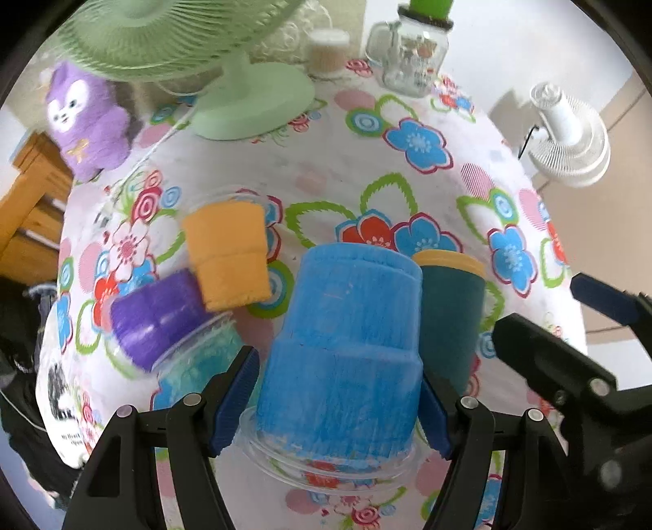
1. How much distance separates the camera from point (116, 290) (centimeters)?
approx. 20.4 cm
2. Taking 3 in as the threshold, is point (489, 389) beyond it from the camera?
yep
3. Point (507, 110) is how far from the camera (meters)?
approx. 0.469 m
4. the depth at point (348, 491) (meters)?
approx. 0.171 m
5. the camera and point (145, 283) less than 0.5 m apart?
yep
